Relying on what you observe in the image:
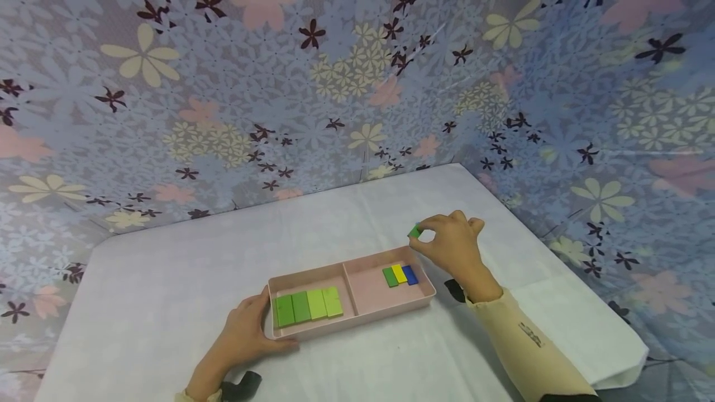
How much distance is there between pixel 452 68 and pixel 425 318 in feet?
1.856

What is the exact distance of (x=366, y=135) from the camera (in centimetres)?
62.7

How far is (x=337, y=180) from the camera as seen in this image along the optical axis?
0.748m

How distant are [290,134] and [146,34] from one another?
0.883 feet

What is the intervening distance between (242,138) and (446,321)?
557 millimetres

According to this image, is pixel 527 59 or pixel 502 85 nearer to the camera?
pixel 527 59

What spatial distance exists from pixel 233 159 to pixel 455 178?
598 millimetres

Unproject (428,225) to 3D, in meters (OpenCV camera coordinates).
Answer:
(0.144, 0.051, 0.489)

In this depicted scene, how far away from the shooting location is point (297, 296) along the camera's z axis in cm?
52.9

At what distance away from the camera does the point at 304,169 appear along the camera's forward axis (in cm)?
66.9

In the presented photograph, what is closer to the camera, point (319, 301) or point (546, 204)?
point (319, 301)

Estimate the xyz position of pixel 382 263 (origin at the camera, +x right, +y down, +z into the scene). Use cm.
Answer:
(7.2, 15.2, 58.6)

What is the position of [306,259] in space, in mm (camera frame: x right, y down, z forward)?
(-97, 147, 603)

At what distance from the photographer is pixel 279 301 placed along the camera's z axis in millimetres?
524

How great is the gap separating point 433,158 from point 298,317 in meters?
0.581

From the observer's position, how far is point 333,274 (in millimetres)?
549

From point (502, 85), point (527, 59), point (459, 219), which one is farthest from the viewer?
point (502, 85)

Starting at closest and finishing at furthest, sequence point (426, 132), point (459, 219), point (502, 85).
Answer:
point (459, 219) < point (502, 85) < point (426, 132)

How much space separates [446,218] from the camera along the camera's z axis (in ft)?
1.564

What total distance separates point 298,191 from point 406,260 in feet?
1.144

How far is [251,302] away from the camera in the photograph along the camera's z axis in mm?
509

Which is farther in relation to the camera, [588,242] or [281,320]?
[588,242]

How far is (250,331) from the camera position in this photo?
0.448m
